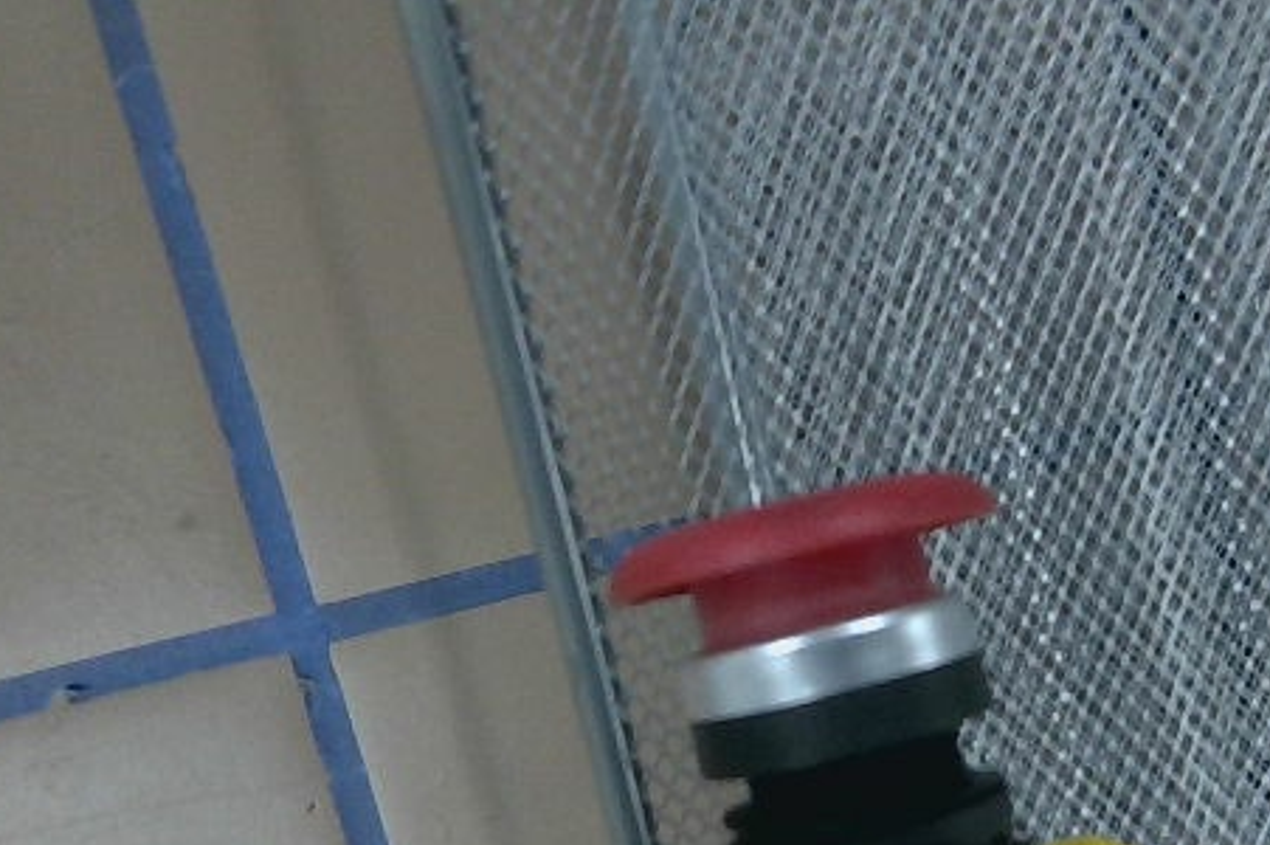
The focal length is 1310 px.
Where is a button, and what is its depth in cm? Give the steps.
Location: (803, 556)
Endpoints: (790, 500), (821, 623)
Span in the image = sqrt((821 - 790)^2 + (623 - 500)^2) = 127 px
Actual span ≈ 1.4 cm
Depth = focal length * actual span / span in the image = 1310 * 1.4 / 127 = 14.4 cm
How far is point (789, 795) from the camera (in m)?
0.14
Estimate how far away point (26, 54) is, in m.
0.30
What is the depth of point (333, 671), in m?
0.33
